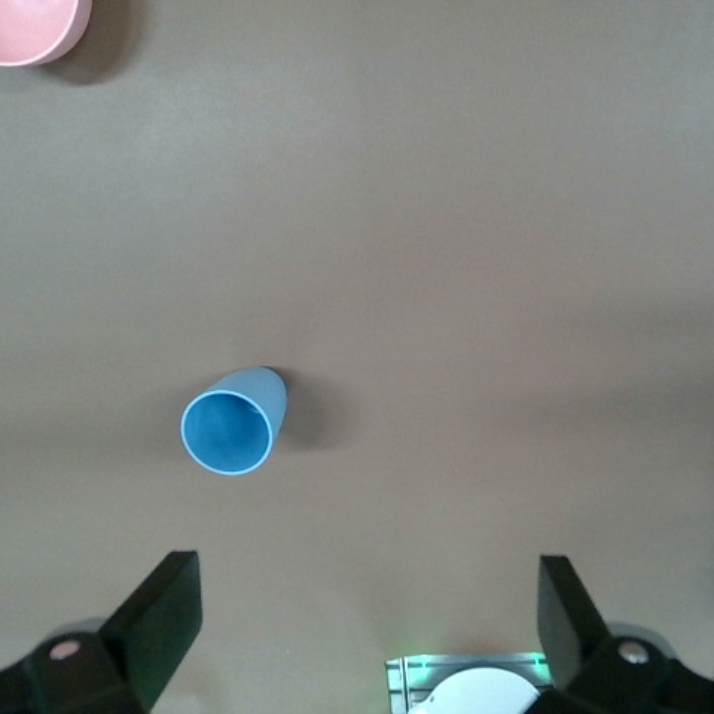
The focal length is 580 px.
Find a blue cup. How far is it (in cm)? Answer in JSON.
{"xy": [232, 423], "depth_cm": 55.2}
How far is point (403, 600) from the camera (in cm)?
65.3
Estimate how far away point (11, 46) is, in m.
0.480
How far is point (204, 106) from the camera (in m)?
0.505
